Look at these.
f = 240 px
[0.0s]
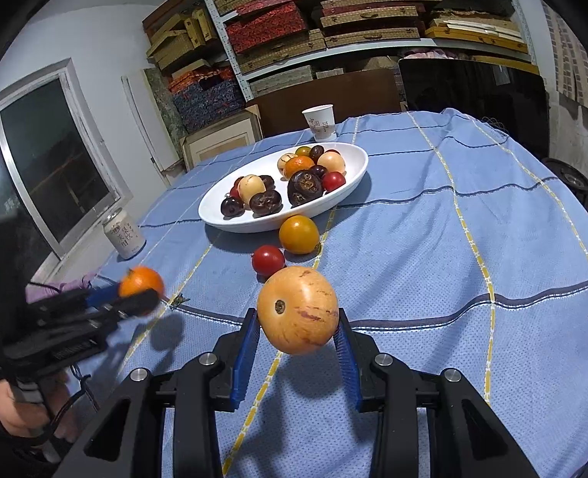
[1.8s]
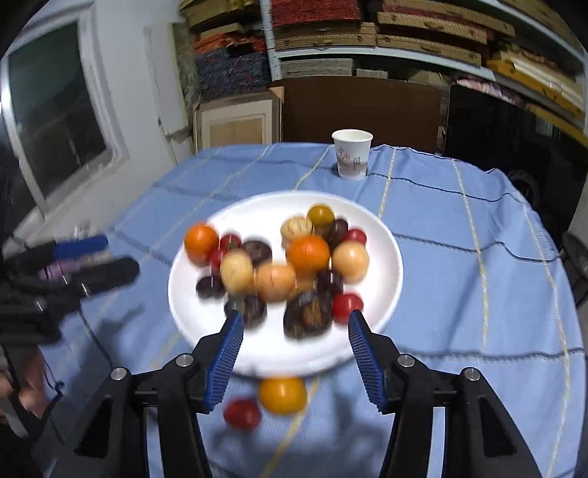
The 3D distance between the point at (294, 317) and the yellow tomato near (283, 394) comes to 2.7 in.
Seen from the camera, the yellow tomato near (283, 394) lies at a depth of 5.8 in.
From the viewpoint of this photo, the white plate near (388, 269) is 9.1 in away.
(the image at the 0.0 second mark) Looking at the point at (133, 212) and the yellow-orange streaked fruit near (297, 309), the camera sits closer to the yellow-orange streaked fruit near (297, 309).
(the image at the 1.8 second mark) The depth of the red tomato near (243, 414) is 5.6 in.
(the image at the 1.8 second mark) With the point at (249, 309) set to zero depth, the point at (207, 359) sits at -5.3 in.
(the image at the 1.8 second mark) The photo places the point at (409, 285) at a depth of 9.5 in.
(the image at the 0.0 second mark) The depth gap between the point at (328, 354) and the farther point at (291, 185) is 5.2 in.
